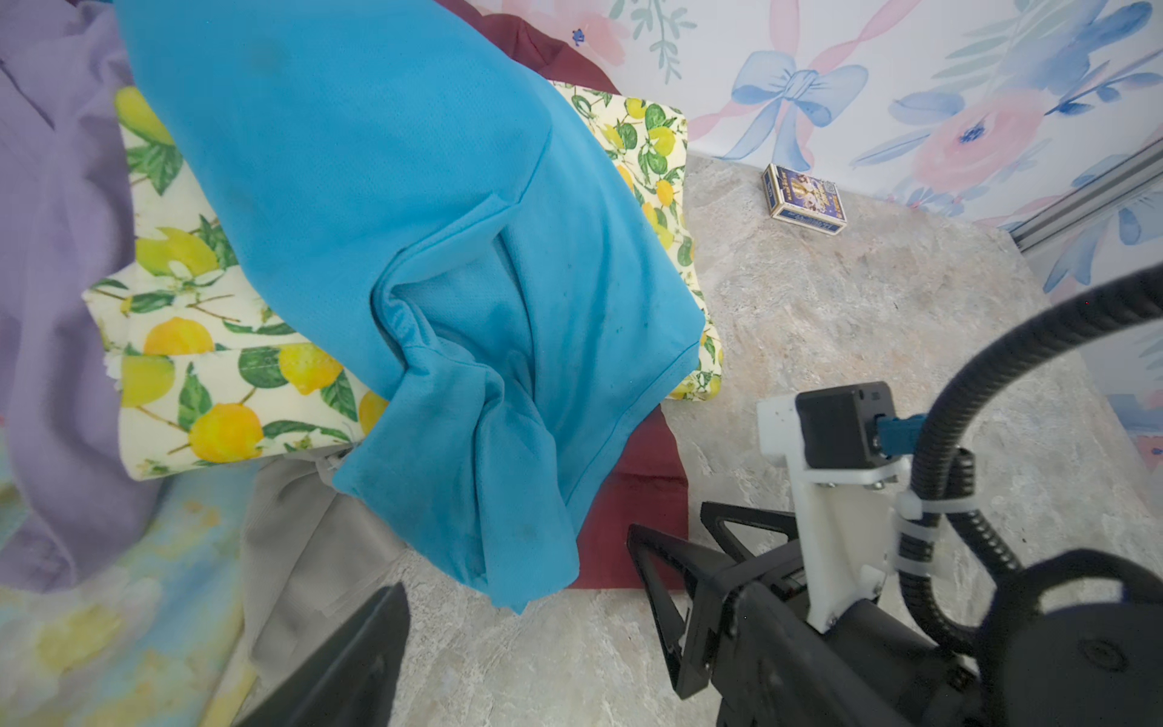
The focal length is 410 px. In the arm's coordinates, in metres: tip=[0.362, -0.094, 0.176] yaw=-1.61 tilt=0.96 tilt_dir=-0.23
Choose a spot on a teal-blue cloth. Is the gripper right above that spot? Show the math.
Teal-blue cloth: pixel (434, 223)
Where the gripper would land: (505, 601)
Offset right in the picture: about -0.048 m
Offset up in the picture: about 0.126 m
Picture right, in the arm's axes = (cos(yaw), sin(yaw)) = (cos(-1.61), sin(-1.61)) = (-0.039, -0.999)
Picture up, in the arm's axes = (-sin(yaw), cos(yaw)) = (0.999, -0.039)
Move = offset right * picture right + offset up * picture up = -0.048 * (-0.039, -0.999) + 0.126 * (0.999, -0.039) = (0.128, 0.043) m
Target = tip + move = (0.362, -0.094) + (0.128, 0.043) = (0.490, -0.051) m
Length of the move = sqrt(0.128^2 + 0.043^2) = 0.135 m
Lined up (within 0.02 m)? 0.135 >= 0.02, so no
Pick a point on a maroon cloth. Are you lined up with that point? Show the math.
Maroon cloth: pixel (644, 488)
Where the gripper would land: (505, 601)
Offset right in the picture: about 0.095 m
Offset up in the picture: about 0.062 m
Picture right, in the arm's axes = (cos(yaw), sin(yaw)) = (cos(-1.61), sin(-1.61)) = (-0.039, -0.999)
Picture up, in the arm's axes = (-sin(yaw), cos(yaw)) = (0.999, -0.039)
Move = offset right * picture right + offset up * picture up = 0.095 * (-0.039, -0.999) + 0.062 * (0.999, -0.039) = (0.058, -0.097) m
Target = tip + move = (0.362, -0.094) + (0.058, -0.097) = (0.420, -0.191) m
Length of the move = sqrt(0.058^2 + (-0.097)^2) = 0.113 m
Lined up (within 0.02 m)? 0.113 >= 0.02, so no
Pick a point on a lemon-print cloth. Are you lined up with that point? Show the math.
Lemon-print cloth: pixel (232, 389)
Where the gripper would land: (505, 601)
Offset right in the picture: about -0.111 m
Offset up in the picture: about 0.066 m
Picture right, in the arm's axes = (cos(yaw), sin(yaw)) = (cos(-1.61), sin(-1.61)) = (-0.039, -0.999)
Picture up, in the arm's axes = (-sin(yaw), cos(yaw)) = (0.999, -0.039)
Move = offset right * picture right + offset up * picture up = -0.111 * (-0.039, -0.999) + 0.066 * (0.999, -0.039) = (0.070, 0.108) m
Target = tip + move = (0.362, -0.094) + (0.070, 0.108) = (0.432, 0.014) m
Length of the move = sqrt(0.070^2 + 0.108^2) = 0.129 m
Lined up (within 0.02 m)? 0.129 >= 0.02, so no
